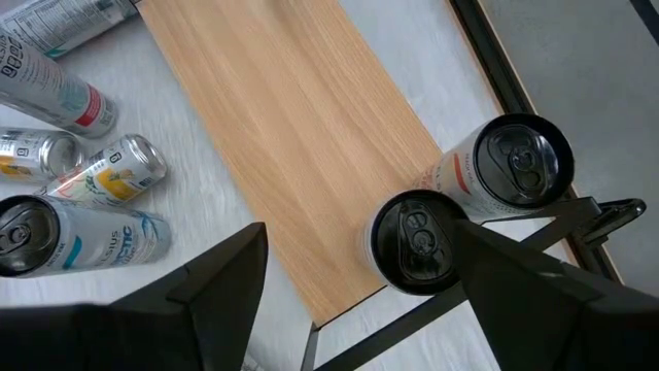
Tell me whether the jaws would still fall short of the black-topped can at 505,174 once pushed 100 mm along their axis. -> no
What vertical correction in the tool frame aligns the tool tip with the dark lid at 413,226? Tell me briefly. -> Shift 25 mm down.
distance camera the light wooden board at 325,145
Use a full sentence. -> The camera is 343 mm from the light wooden board at 325,145.
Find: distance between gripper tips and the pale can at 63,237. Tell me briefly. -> My estimate: 219 mm.
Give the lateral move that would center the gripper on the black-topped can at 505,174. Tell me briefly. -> Estimate: 85 mm right.
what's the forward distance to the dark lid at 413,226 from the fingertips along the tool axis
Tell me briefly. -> Roughly 60 mm.
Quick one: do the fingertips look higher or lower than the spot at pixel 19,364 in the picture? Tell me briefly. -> The fingertips are higher in the picture.
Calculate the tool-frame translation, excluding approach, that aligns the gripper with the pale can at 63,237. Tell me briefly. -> The gripper should go 187 mm left and 55 mm down.
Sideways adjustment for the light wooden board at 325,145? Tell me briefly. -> 11 mm left, roughly.
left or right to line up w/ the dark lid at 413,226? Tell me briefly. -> Looks like right.
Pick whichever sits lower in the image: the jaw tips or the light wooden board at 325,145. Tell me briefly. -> The jaw tips are lower in the image.
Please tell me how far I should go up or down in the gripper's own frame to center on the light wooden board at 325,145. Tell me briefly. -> It's 27 mm down.
